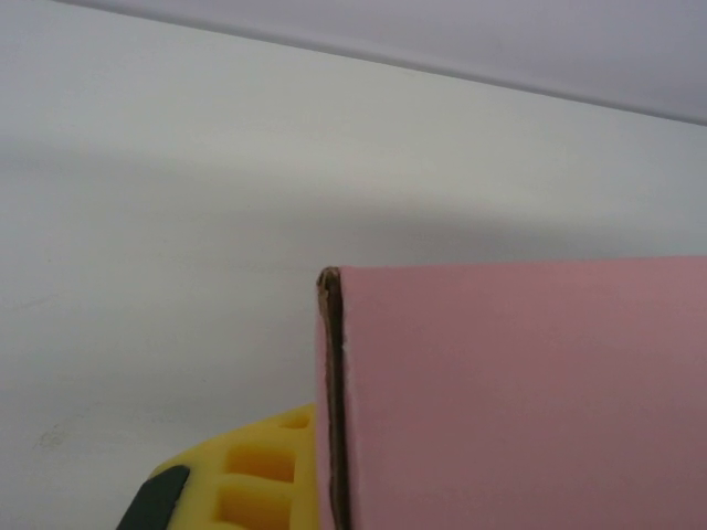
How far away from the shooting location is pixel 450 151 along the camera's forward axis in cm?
41.9

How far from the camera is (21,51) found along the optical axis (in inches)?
14.07

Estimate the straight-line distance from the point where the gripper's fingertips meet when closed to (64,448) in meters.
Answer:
0.19

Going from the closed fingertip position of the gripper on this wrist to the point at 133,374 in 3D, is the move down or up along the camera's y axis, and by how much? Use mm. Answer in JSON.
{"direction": "down", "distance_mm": 26}

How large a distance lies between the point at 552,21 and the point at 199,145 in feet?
1.33

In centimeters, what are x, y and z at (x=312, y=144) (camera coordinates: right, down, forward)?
(-3.3, -10.5, 37.7)

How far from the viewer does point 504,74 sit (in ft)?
1.71

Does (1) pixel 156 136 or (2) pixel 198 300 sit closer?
(2) pixel 198 300

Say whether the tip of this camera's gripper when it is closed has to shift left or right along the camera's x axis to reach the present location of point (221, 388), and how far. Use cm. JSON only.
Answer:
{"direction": "left", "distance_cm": 7.5}

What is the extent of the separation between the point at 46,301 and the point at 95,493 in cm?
11.2

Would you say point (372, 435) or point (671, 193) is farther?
point (671, 193)

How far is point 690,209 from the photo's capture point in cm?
46.1

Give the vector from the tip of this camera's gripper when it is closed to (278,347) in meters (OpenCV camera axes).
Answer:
(-0.046, 0.016, 0.175)

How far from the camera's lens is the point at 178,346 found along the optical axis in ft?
0.83

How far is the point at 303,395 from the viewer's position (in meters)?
0.26

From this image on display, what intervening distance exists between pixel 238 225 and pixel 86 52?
22.7cm

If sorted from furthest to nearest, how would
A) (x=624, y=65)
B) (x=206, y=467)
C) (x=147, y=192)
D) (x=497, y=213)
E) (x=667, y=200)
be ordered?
(x=624, y=65) → (x=667, y=200) → (x=497, y=213) → (x=147, y=192) → (x=206, y=467)

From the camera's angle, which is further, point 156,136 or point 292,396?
point 156,136

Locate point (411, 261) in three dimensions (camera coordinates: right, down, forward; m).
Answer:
(0.047, -0.003, 0.332)

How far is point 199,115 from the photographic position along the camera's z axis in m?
0.36

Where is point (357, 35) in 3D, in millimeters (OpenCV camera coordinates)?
(8, -251, 471)

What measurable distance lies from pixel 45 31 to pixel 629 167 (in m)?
0.60

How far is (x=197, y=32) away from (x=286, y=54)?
91mm

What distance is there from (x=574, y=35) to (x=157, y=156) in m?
0.47

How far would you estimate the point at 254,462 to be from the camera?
6.9 cm

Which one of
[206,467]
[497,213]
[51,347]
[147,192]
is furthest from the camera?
[497,213]

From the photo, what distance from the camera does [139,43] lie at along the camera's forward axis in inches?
15.71
